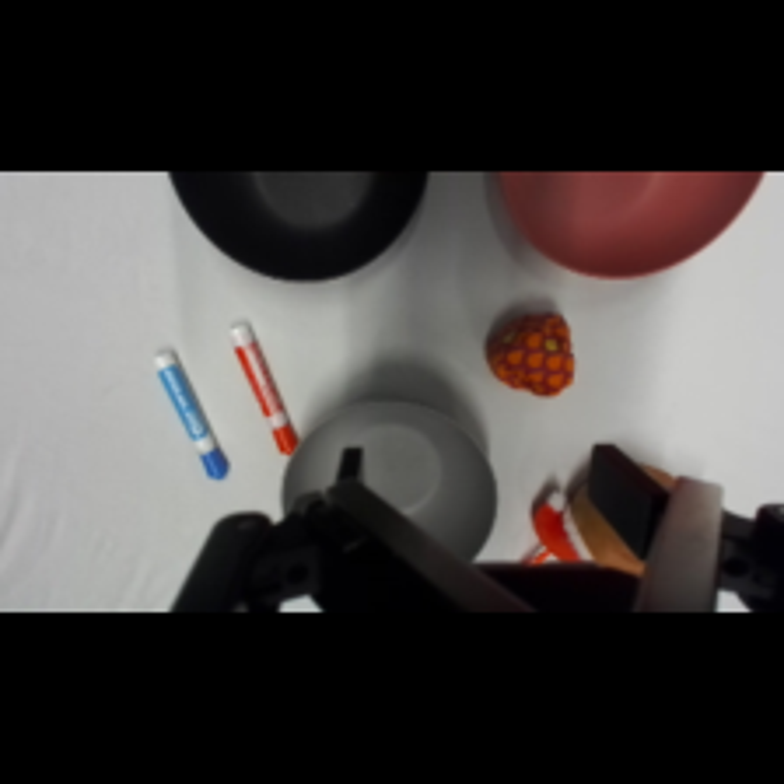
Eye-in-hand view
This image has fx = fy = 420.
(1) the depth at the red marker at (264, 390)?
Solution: 36.4 centimetres.
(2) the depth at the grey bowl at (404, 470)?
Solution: 39.2 centimetres.
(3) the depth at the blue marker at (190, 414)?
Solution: 37.2 centimetres.
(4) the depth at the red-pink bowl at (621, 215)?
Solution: 33.1 centimetres.
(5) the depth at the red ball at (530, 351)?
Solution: 30.8 centimetres.
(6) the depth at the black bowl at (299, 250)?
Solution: 33.2 centimetres.
